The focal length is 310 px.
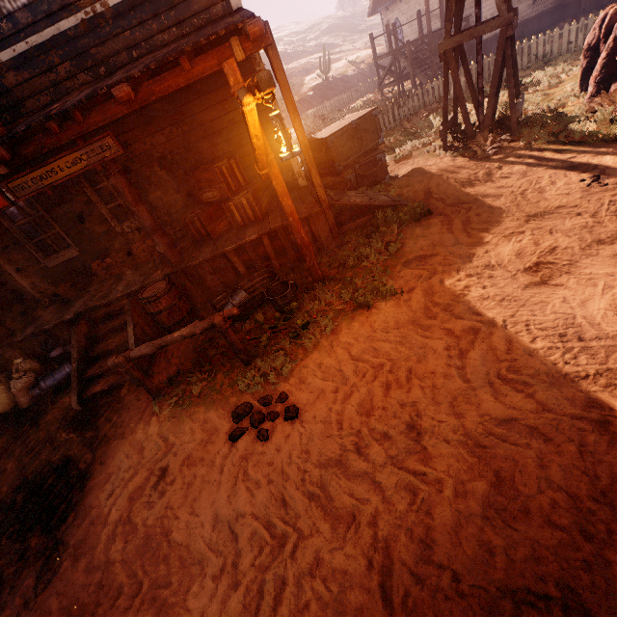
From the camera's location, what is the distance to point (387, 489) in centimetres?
266

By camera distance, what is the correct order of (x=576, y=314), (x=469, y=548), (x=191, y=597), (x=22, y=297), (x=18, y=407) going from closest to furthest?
(x=469, y=548) < (x=191, y=597) < (x=576, y=314) < (x=18, y=407) < (x=22, y=297)

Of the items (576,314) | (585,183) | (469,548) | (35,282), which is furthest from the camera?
(35,282)

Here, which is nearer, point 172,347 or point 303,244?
point 303,244

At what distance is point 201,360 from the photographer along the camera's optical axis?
15.9 ft

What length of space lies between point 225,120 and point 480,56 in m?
6.33

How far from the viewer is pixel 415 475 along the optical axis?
2.66 metres

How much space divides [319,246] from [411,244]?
1759 mm

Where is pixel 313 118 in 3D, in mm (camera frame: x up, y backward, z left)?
(12083, -19578, -336)

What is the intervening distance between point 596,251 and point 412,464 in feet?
11.8

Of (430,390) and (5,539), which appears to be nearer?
(430,390)

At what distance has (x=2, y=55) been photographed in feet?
17.7

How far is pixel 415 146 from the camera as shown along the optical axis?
1019cm

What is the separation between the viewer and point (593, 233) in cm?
412

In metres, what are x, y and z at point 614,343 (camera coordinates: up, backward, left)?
(-0.33, -2.91, -2.89)

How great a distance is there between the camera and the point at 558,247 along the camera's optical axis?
4160 mm

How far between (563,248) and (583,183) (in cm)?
195

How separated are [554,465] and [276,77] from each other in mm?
5813

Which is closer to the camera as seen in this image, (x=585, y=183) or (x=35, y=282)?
(x=585, y=183)

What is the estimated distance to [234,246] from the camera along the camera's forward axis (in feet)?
19.2

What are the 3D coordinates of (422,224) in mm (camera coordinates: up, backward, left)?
(1611, -5891, -2181)

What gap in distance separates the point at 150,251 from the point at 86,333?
7.37ft

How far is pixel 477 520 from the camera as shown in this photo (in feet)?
7.48
